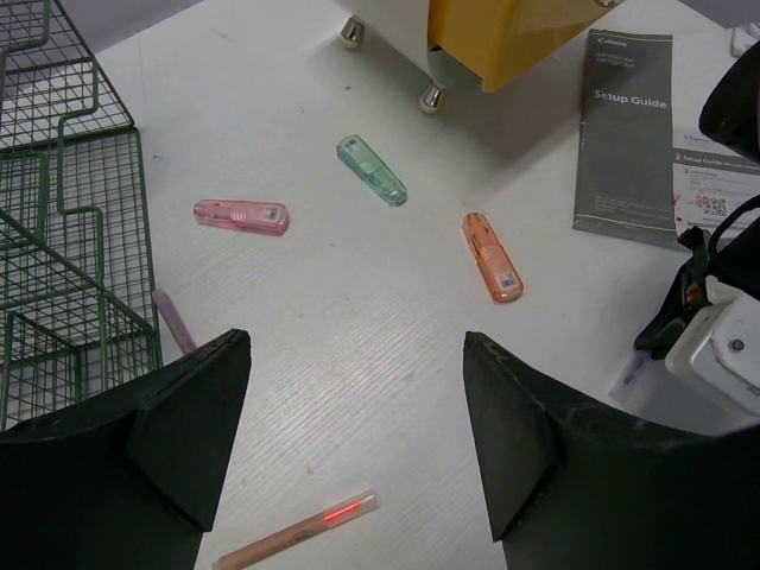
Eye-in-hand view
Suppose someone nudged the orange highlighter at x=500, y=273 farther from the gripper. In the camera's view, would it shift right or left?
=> Right.
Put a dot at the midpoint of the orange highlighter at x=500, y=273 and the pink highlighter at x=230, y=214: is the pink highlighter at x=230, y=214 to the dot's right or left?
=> Left.
